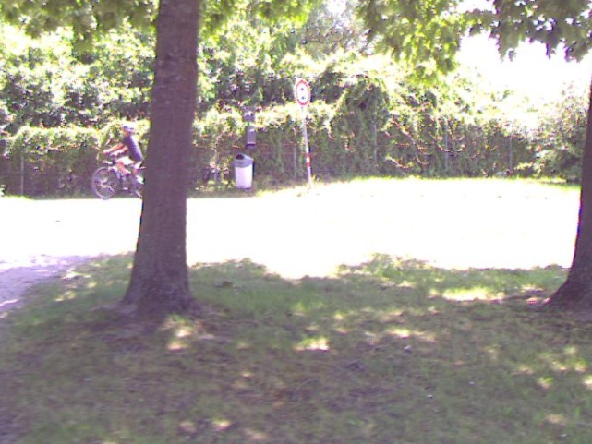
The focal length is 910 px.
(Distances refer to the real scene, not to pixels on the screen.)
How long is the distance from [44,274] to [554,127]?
1810 cm

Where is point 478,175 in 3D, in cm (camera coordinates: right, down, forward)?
(444, -114, 2299)

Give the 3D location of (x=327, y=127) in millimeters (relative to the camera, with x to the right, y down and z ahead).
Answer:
(731, -2238, 22421)

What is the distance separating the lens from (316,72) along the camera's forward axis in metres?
23.4

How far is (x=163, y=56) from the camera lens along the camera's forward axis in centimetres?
660

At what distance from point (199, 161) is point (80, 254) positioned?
12.2 meters

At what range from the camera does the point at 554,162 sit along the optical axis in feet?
80.1

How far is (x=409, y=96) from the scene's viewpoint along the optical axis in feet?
79.9

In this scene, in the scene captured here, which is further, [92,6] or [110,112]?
[110,112]

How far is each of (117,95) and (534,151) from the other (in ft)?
36.0

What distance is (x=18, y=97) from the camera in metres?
23.5

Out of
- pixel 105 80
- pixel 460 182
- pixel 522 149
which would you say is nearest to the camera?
pixel 460 182

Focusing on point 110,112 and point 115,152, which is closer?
point 115,152

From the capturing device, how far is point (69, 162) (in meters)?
21.9

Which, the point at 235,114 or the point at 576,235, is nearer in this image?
the point at 576,235

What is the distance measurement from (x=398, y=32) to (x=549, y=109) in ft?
47.0

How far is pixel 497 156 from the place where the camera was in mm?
26362

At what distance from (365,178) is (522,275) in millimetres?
12298

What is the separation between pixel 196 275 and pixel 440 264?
2713 mm

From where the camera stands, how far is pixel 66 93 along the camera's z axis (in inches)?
932

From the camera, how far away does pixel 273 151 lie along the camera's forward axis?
21470 mm

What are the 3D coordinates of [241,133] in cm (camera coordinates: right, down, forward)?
(-127, -196, 2069)

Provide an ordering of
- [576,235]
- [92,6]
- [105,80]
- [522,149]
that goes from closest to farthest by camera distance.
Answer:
1. [576,235]
2. [92,6]
3. [105,80]
4. [522,149]
